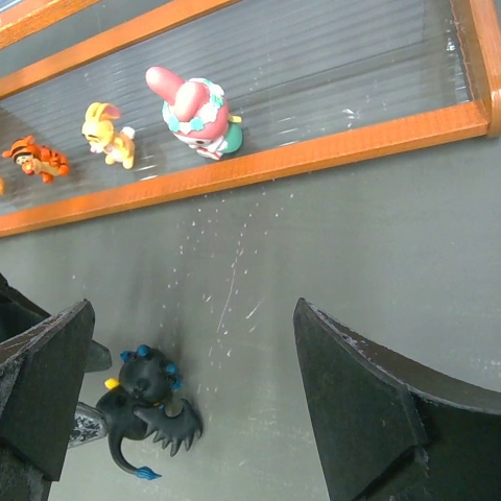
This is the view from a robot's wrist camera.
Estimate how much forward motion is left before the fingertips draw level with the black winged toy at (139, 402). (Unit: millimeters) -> 16 millimeters
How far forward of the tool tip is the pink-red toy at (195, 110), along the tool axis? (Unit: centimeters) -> 14.8 centimeters
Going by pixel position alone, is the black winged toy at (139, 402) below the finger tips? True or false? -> True
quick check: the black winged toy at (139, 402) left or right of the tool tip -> Left
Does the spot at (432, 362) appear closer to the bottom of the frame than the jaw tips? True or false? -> True
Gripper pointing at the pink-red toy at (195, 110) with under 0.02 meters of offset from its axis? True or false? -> True
